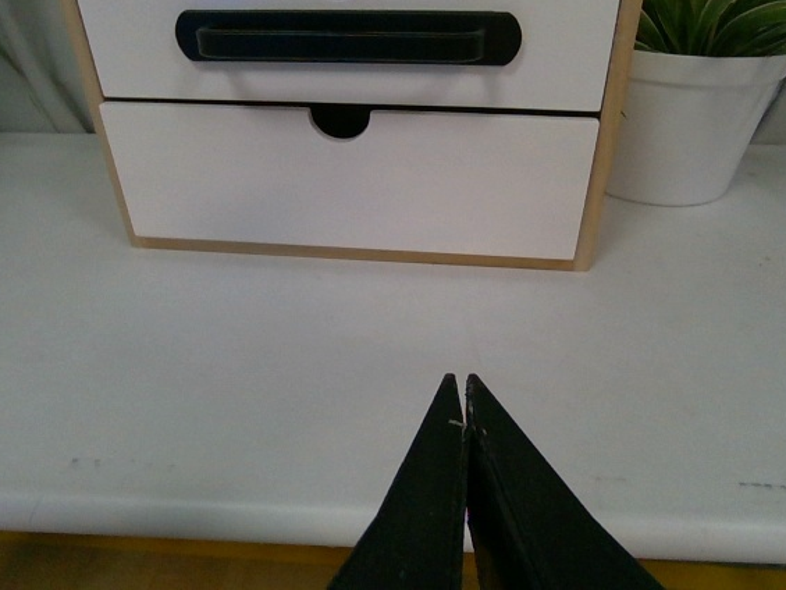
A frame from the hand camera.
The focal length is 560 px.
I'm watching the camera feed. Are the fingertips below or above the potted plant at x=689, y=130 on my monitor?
Below.
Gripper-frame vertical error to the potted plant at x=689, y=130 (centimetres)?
Down by 6.1 centimetres.
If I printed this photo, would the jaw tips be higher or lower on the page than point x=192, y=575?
Higher.
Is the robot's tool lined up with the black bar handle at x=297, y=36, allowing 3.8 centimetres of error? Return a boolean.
False
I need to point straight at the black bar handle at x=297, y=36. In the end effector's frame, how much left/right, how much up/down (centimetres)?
Left by 6.6 centimetres; up by 2.5 centimetres.
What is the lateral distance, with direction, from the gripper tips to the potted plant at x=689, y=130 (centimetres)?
Right by 22.5 centimetres.
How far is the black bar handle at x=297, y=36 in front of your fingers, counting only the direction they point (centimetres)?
~25.0 centimetres.
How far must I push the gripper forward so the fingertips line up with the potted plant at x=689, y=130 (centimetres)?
~36.6 centimetres.
